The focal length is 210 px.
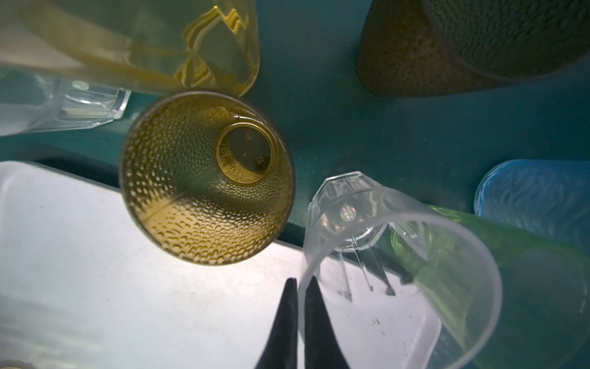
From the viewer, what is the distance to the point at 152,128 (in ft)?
0.280

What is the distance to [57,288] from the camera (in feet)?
0.572

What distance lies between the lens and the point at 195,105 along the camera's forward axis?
3.66 inches

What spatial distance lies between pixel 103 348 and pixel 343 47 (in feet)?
1.025

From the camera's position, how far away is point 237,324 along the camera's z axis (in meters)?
0.184

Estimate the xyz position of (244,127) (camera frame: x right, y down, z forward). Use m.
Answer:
(-0.038, -0.034, 0.158)

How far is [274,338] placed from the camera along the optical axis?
0.209 feet

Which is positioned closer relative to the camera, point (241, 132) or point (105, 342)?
point (241, 132)

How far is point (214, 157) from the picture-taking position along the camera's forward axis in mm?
150

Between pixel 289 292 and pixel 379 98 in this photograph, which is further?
pixel 379 98

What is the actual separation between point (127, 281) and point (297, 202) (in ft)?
0.517

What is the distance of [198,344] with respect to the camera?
0.186m

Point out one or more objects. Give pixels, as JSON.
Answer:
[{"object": "dimpled brown glass", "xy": [207, 178]}, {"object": "clear faceted glass", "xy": [345, 204]}]

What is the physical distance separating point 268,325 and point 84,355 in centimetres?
16.5

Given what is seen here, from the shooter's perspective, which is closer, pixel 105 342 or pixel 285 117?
pixel 285 117

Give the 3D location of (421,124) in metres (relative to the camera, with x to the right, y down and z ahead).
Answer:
(0.101, -0.037, 0.165)

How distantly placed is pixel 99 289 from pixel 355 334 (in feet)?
0.735

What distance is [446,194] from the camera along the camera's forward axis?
0.174 meters
